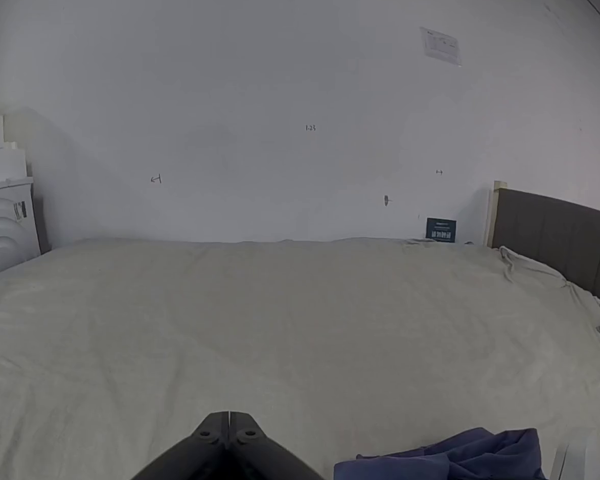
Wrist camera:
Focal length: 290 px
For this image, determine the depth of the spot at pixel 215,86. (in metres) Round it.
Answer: approx. 1.06m
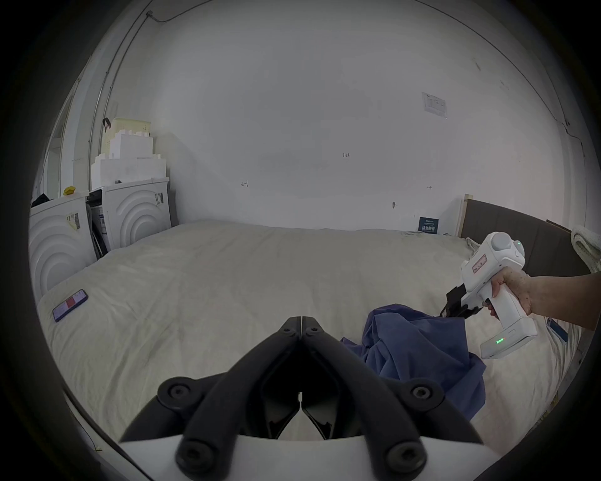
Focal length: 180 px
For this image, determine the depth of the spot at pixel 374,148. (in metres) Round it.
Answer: approx. 0.94m
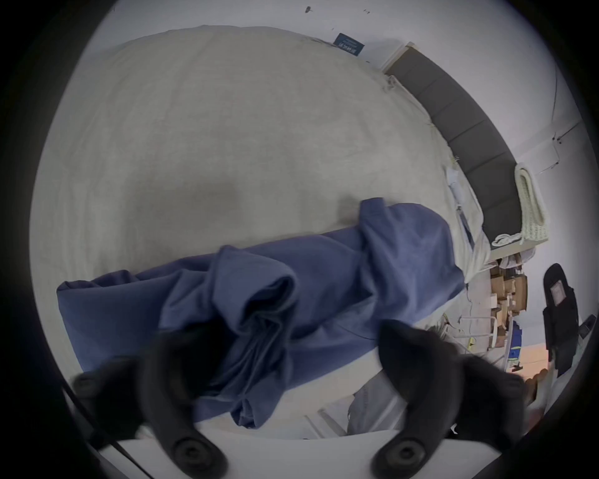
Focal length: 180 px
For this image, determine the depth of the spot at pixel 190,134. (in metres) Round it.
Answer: approx. 0.14m
